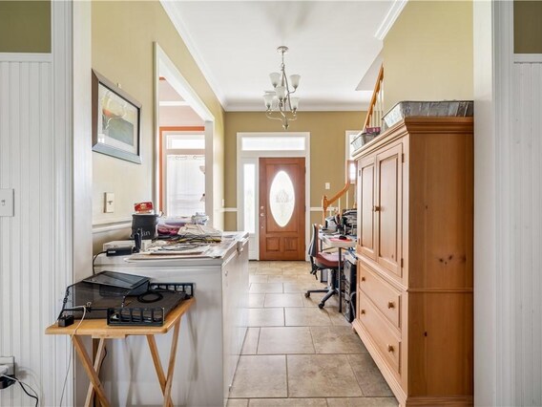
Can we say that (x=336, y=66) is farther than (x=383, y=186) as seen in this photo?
Yes

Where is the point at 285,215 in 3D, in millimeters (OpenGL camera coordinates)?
(302, -236, -5680)

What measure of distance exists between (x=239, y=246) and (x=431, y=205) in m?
1.33

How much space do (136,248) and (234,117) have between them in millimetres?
4495

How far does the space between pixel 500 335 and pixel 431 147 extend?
969mm

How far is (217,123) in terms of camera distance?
193 inches

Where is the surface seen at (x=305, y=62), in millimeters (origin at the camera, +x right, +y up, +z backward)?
(481, 1920, -3907)

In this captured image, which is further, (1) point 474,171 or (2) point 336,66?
(2) point 336,66

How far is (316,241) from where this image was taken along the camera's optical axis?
319 centimetres

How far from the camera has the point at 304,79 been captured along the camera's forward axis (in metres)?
4.49

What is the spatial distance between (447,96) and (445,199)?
3.08 ft

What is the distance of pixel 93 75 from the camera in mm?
1616

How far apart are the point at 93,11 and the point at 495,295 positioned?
8.44ft

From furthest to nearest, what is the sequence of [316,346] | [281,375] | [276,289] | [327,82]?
1. [327,82]
2. [276,289]
3. [316,346]
4. [281,375]

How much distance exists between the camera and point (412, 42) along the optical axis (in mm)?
2487

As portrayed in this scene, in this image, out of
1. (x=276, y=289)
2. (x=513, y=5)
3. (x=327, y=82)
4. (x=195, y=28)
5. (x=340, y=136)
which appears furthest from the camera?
(x=340, y=136)

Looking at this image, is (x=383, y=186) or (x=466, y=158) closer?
(x=466, y=158)

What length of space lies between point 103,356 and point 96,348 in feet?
0.19

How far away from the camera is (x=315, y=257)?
3.22m

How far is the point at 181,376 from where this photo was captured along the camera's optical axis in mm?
1555

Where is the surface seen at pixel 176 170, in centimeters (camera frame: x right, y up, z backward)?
(-201, 70, -621)

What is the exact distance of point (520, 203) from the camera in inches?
52.4

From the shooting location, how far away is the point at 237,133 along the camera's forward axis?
5.73 meters
